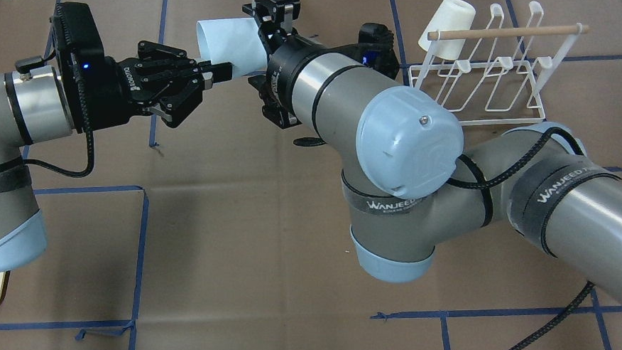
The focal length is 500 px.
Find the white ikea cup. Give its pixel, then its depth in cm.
(453, 14), 81.9 cm
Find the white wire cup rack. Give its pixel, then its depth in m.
(502, 76), 0.947 m
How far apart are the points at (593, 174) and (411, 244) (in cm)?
15.0
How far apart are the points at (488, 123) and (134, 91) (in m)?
0.659
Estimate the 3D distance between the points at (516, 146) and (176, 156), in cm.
61.6
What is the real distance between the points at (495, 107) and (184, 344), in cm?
68.9
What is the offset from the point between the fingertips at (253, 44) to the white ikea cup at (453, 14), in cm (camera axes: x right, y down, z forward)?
32.3, -11.0, 20.7
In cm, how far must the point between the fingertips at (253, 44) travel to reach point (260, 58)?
2.8
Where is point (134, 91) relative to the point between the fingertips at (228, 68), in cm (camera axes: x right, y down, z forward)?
-9.5, 3.7, -5.4
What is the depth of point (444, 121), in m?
0.354
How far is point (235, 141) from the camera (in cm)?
92.4
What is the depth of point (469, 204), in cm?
43.9
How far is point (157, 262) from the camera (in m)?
0.836
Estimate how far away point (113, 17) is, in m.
1.074
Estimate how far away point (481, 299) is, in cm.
78.0
